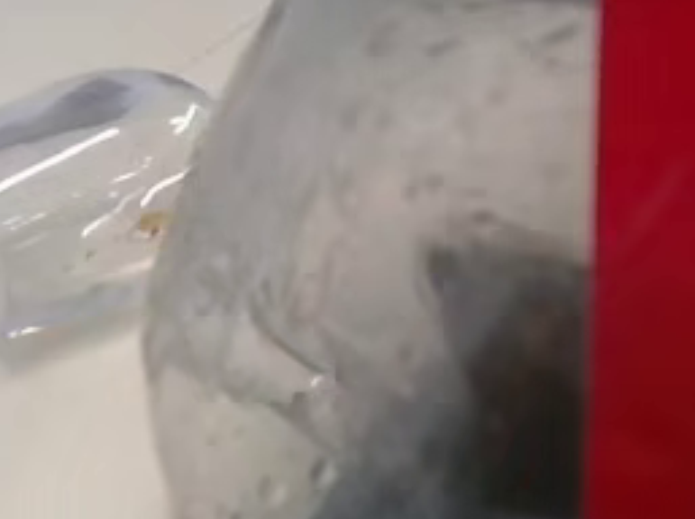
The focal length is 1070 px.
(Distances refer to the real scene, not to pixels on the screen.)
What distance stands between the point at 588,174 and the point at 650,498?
54 mm

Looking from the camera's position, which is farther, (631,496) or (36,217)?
(36,217)

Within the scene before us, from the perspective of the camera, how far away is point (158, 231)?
0.341 meters

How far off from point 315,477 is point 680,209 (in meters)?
0.059

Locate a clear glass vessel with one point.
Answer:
[58,198]

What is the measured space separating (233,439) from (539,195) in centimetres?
6.3

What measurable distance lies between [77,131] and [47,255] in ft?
0.122

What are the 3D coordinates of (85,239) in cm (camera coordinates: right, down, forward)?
(-7.5, -0.6, 33.0)

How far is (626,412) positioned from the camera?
0.322ft

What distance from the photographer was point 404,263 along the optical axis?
0.147 m

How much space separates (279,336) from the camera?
0.545 ft

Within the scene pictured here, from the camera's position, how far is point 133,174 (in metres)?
0.335

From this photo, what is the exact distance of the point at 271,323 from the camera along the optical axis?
0.169 meters

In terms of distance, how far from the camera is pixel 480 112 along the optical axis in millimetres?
156

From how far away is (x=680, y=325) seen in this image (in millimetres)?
105

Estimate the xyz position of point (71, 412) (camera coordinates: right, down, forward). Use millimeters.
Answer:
(-73, 42, 304)
